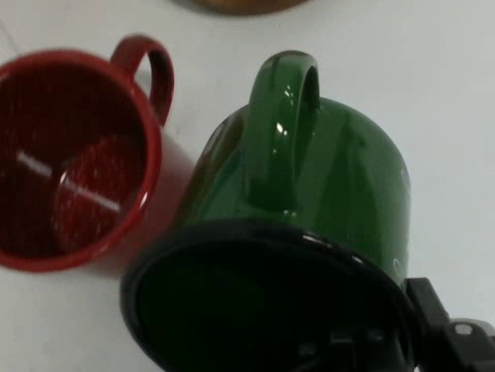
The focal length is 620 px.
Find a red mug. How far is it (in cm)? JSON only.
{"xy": [77, 179], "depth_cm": 34.9}
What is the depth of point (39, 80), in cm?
28.5
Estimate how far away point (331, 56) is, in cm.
36.1
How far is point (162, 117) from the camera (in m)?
0.337
